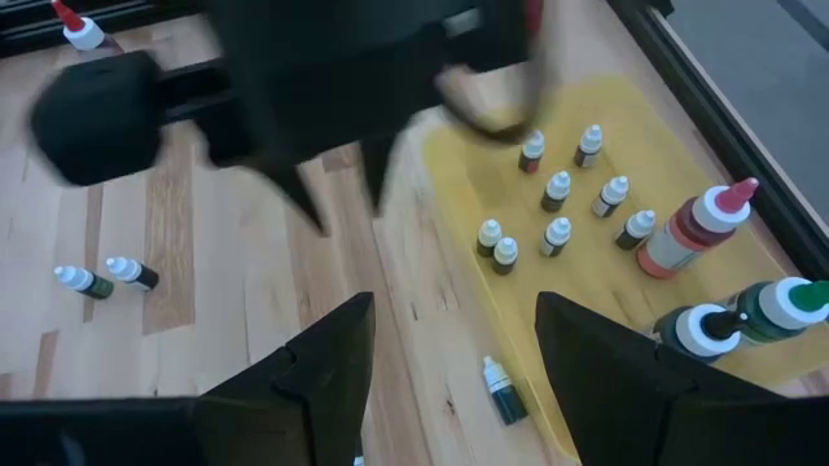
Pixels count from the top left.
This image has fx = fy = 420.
Which of the white cap @ column 591, row 137 or the small dark bottle @ column 637, row 228 has the larger y coordinate if y increases upward in the image? the white cap
Is the red-capped food coloring bottle @ column 701, row 225 most distant from the left or right edge of the photo? left
Starting a slow upward pan at the bottom of the picture, which would a viewer see before the other: the white cap @ column 591, row 137 or the small dark bottle @ column 637, row 228? the small dark bottle
